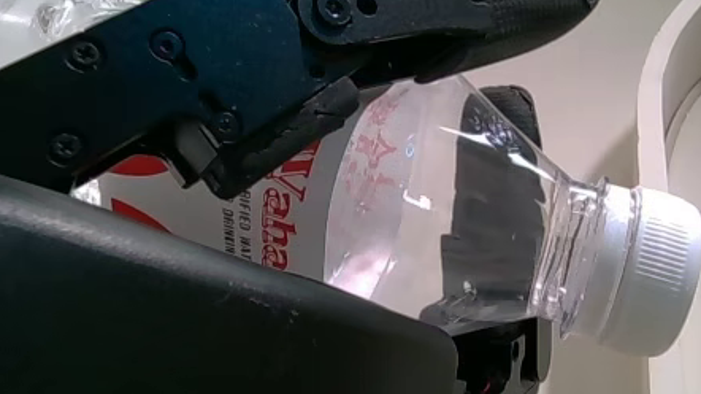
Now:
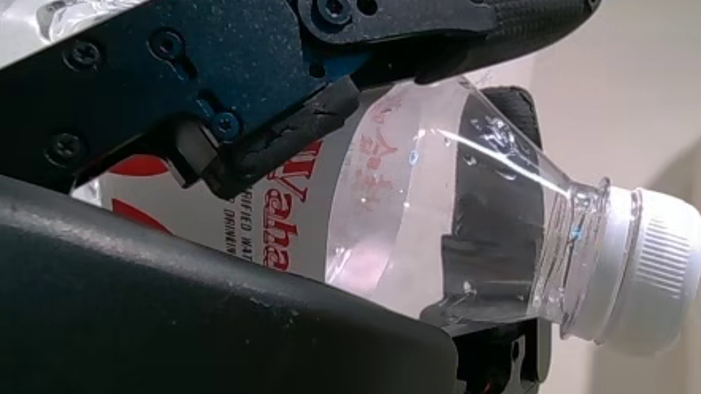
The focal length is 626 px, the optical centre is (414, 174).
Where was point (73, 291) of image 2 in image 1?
on the gripper
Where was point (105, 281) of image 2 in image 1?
on the gripper
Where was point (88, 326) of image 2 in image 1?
on the gripper
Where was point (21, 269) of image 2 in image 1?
on the gripper
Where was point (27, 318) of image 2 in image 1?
on the gripper
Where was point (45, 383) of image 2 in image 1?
on the gripper
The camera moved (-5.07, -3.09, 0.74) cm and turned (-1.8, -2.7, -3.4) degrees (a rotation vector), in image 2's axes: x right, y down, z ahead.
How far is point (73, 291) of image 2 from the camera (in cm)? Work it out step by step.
Match in image 1: it moves with the camera, so can't triangulate
Depth ≈ 5.1 cm
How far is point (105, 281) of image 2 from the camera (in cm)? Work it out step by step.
Match in image 1: it moves with the camera, so can't triangulate
Depth ≈ 5.3 cm
